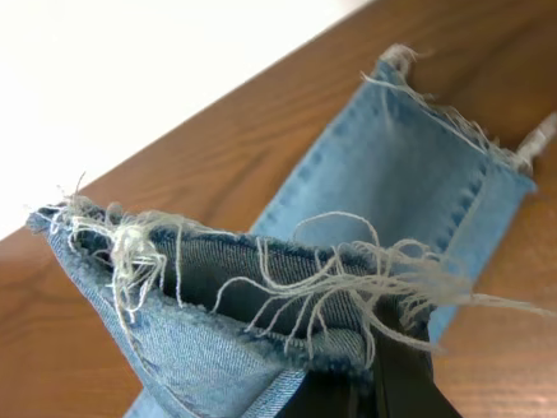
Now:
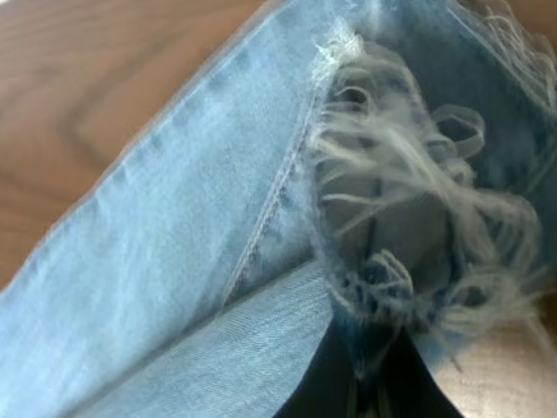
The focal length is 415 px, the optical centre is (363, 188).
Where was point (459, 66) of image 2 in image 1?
[432, 139]
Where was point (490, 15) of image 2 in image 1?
[441, 110]
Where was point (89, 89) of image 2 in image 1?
[214, 196]
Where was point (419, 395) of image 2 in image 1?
on the gripper
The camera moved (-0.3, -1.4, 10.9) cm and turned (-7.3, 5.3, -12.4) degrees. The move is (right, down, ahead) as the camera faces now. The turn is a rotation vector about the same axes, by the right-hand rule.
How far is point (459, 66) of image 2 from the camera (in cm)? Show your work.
Match in image 1: (432, 139)
Lens distortion: small
Corrected for the turn = (432, 139) rotated by (7.3, -5.3, 12.4) degrees = (409, 98)
Shift in x = 409 − 459 = -50 px
Pixels from centre = 409 − 363 = 46 px
Depth = (focal length × move right − pixels from centre × move ahead) ÷ shift = (415 × (-0.3) − 46 × 10.9) ÷ (-50) = (-124.5 − 501.4) ÷ (-50) = -625.9 ÷ (-50) = 12.5 cm
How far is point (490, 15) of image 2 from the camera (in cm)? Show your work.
Match in image 1: (441, 110)
Lens distortion: small
Corrected for the turn = (441, 110) rotated by (7.3, -5.3, 12.4) degrees = (425, 71)
Shift in x = 425 − 490 = -65 px
Pixels from centre = 425 − 363 = 62 px
Depth = (focal length × move right − pixels from centre × move ahead) ÷ shift = (415 × (-0.3) − 62 × 10.9) ÷ (-65) = (-124.5 − 675.8) ÷ (-65) = -800.3 ÷ (-65) = 12.3 cm
